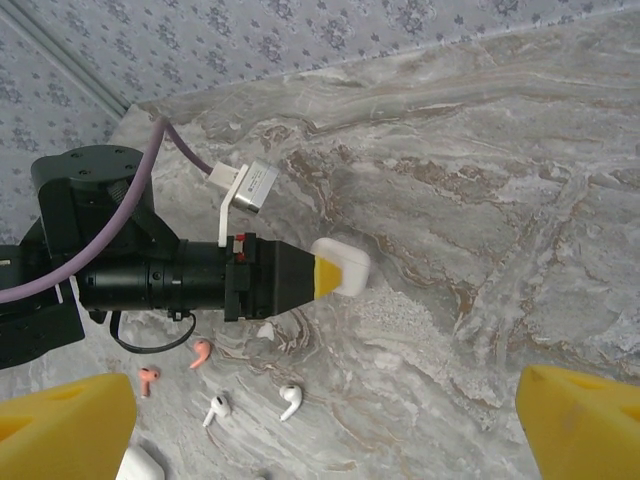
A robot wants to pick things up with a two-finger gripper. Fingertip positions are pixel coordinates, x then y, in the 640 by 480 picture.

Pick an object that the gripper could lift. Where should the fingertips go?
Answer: [[263, 403], [323, 393]]

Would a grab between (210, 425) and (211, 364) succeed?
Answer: No

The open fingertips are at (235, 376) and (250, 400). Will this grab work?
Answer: No

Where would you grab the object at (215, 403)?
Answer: [[221, 442], [222, 377]]

